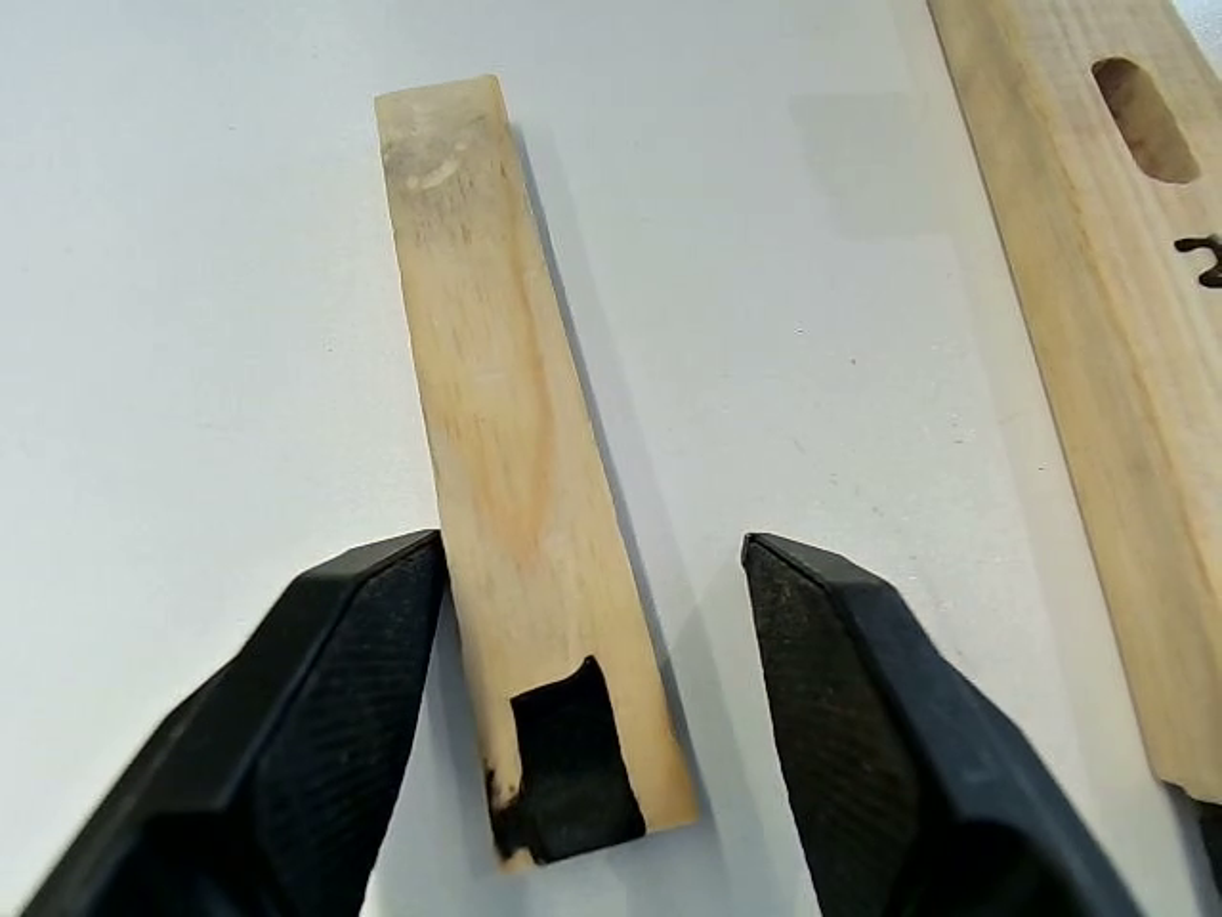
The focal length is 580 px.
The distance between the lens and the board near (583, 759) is 0.083 metres.
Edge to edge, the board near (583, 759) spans 0.027 metres.
